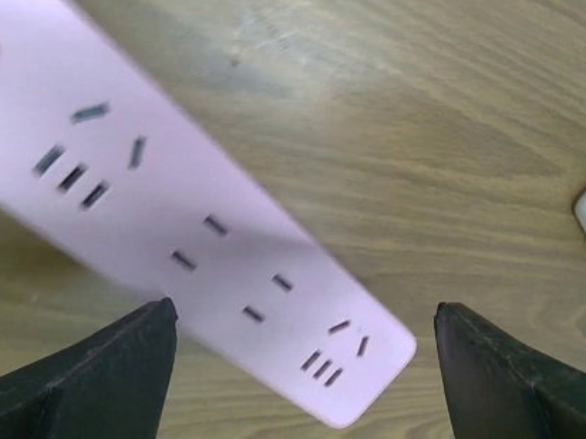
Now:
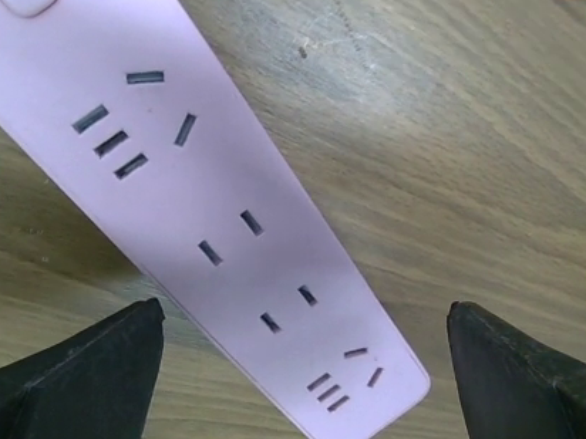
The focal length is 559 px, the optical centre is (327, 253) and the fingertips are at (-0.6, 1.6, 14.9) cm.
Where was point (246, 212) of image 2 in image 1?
[210, 216]
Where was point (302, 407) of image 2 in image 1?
[300, 387]
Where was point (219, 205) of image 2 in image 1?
[183, 215]
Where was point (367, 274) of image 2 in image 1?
[338, 254]
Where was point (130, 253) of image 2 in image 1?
[109, 275]
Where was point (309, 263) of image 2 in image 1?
[279, 254]
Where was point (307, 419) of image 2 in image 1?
[308, 398]
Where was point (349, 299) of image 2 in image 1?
[323, 279]
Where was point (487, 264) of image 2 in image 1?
[449, 223]
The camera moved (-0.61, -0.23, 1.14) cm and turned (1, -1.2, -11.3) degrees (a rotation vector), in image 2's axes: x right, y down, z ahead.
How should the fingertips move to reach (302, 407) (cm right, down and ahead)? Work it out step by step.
Same point in image 1: (300, 387)
Lens distortion: small
Without the rotation = (300, 387) rotated by (-1, 1.2, 11.3) degrees = (285, 390)
Disparity in x = 285 − 302 = -17 px
Pixels from centre = 285 − 327 = -42 px
Depth = (focal length × move right − pixels from centre × move ahead) / disparity = (559 × (-0.61) − (-42) × 1.14) / (-17) = (-340.99 − (-47.88)) / (-17) = -293.11 / (-17) = 17.2 cm
Right of the camera = (x − centre x) × depth / focal length = (302 − 327) × 17.2 / 559 = -0.8 cm
Down from the camera = (y − centre y) × depth / focal length = (407 − 253) × 17.2 / 559 = 4.7 cm
From the fingertips = (right, down, depth) − fingertips = (-0.8, 4.7, 17.2) − (-0.6, 1.6, 14.9) = (-0.2, 3.1, 2.3) cm
Is that point where the fingertips would close? no
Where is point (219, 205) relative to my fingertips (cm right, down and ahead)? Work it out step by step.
Same point in image 1: (183, 215)
Lens distortion: small, but the shift is too small to rely on once the turn is undone
Depth ≈ 13.3 cm
Right of the camera = (x − centre x) × depth / focal length = (219 − 327) × 13.3 / 559 = -2.6 cm
Down from the camera = (y − centre y) × depth / focal length = (205 − 253) × 13.3 / 559 = -1.1 cm
From the fingertips = (right, down, depth) − fingertips = (-2.6, -1.1, 13.3) − (-0.6, 1.6, 14.9) = (-2.0, -2.7, -1.6) cm
Is that point where the fingertips would close? no
